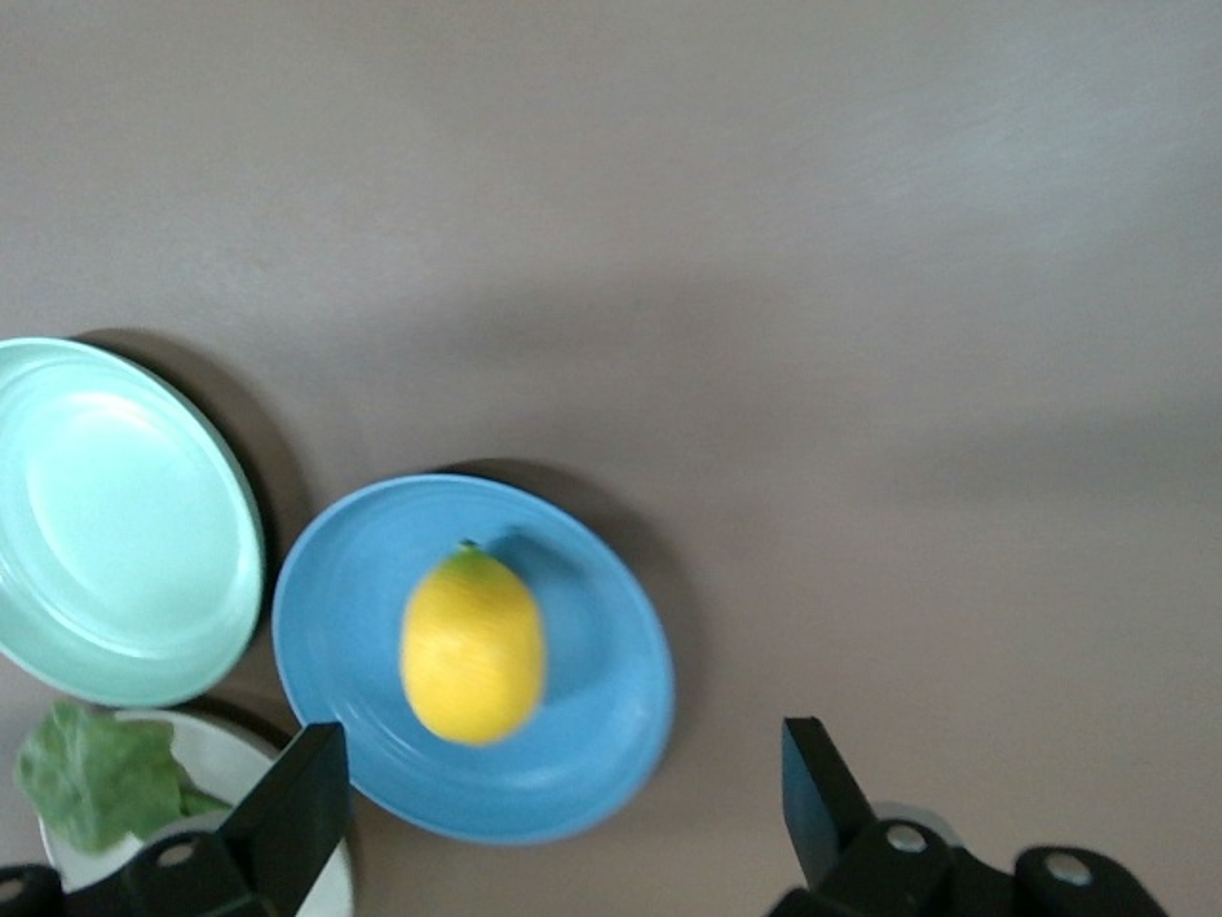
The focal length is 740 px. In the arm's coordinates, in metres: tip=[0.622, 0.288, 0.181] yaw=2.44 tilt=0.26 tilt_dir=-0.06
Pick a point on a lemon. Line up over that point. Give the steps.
Lemon: at (472, 644)
Going straight down, the gripper lands at: (670, 487)
Offset right in the image ≈ -0.074 m
Offset up in the image ≈ -0.053 m
Image right, in the arm's axes = (cos(yaw), sin(yaw)) = (cos(2.44), sin(2.44)) = (-0.764, 0.645)
Image up, in the arm's axes = (-sin(yaw), cos(yaw)) = (-0.645, -0.764)
Move = offset right · image right + offset up · image up = -0.074 · (-0.764, 0.645) + (-0.053) · (-0.645, -0.764) = (0.091, -0.007) m
Target = tip + move = (0.622, 0.288) + (0.091, -0.007) = (0.713, 0.281) m
Distance to move = √(0.091² + (-0.007)²) = 0.091 m
Already lined up (within 0.02 m)? 0.091 ≥ 0.02, so no
